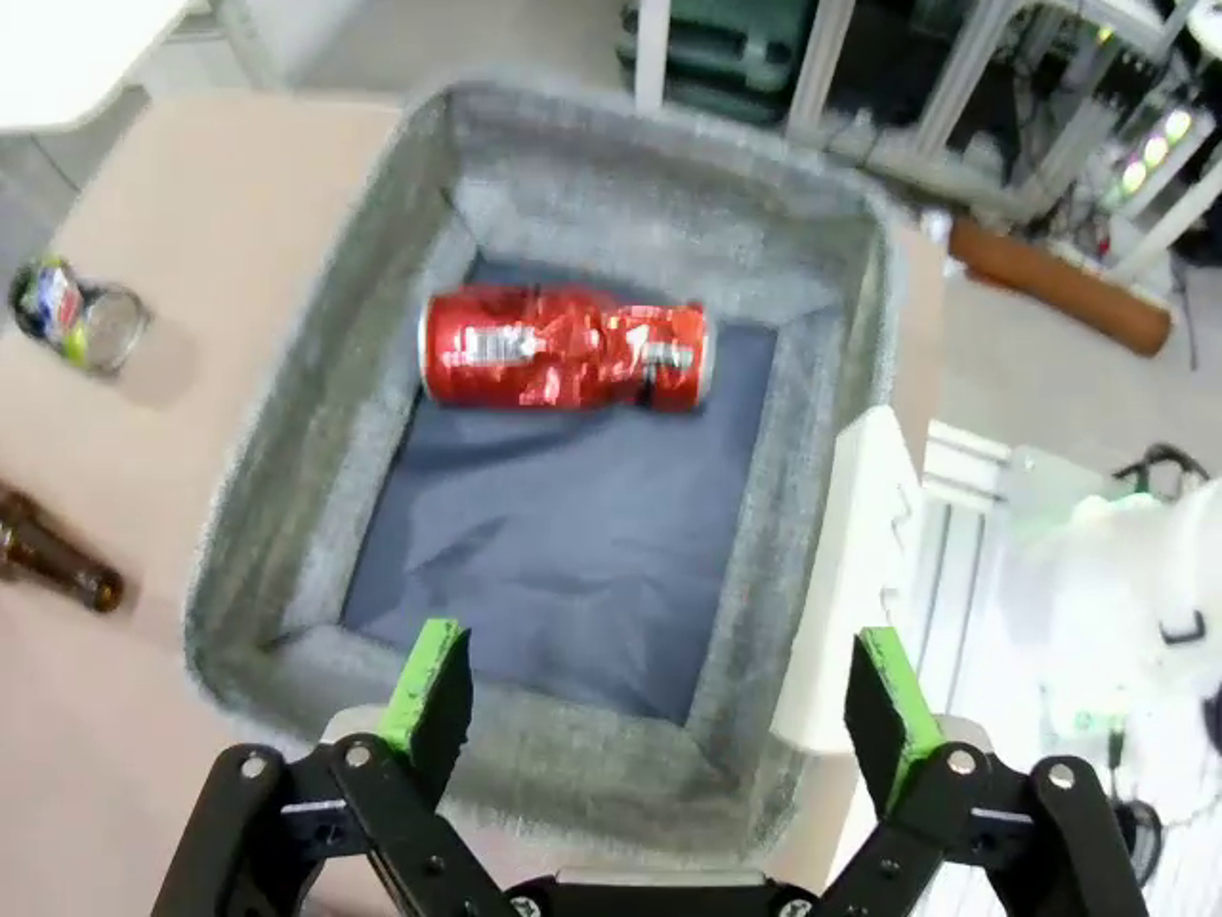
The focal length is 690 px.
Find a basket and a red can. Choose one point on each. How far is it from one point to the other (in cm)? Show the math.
Basket: at (268, 516), depth ≈ 24.9 cm
Red can: at (568, 350), depth ≈ 30.1 cm
Offset in the image plane ≈ 13.5 cm
Depth offset = 30.1 - 24.9 = 5.2 cm
Distance = √(offset in the image plane² + depth offset²) = √(13.5² + 5.2²) = 14.5 cm
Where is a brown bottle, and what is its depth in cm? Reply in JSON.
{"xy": [54, 558], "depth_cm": 27.4}
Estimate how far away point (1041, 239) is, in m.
1.371
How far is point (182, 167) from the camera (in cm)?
39.4
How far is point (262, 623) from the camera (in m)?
0.259
